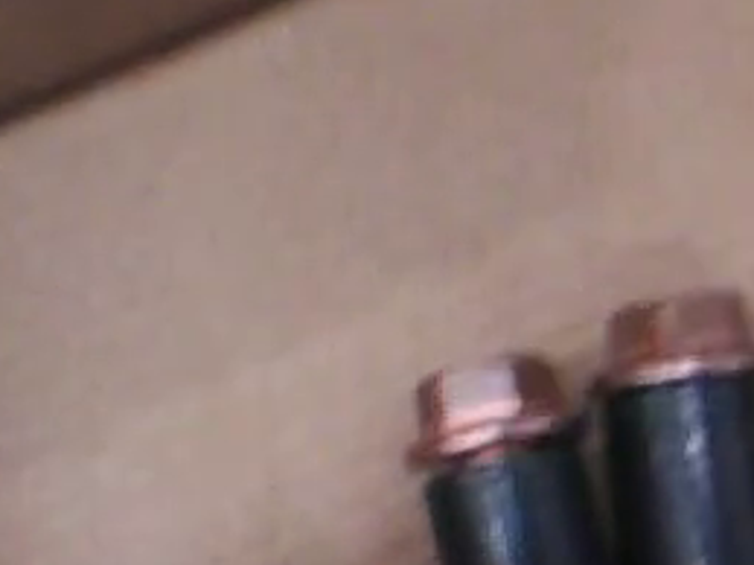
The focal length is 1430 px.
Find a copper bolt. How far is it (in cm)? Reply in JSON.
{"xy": [505, 403], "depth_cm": 14.9}
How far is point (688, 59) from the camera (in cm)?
17.0
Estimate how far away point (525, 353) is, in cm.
16.7
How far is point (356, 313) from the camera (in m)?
0.167
